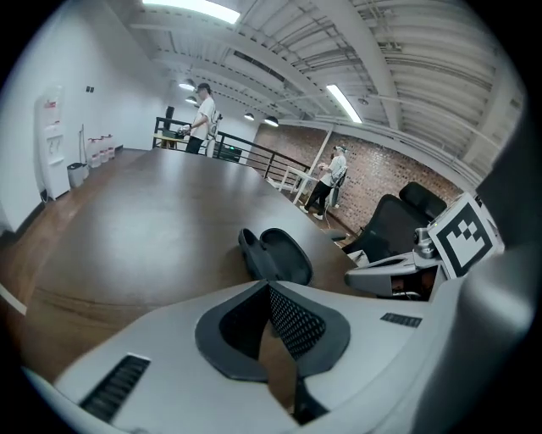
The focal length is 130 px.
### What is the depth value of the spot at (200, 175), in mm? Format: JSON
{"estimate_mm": 540}

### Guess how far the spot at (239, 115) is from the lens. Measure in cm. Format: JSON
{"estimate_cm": 530.8}

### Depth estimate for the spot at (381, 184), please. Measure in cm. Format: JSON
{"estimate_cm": 238.1}

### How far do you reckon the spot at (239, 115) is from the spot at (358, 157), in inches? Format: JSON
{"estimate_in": 220.2}

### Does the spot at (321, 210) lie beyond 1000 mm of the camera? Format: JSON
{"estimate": true}

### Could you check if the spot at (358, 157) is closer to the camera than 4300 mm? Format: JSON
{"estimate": true}

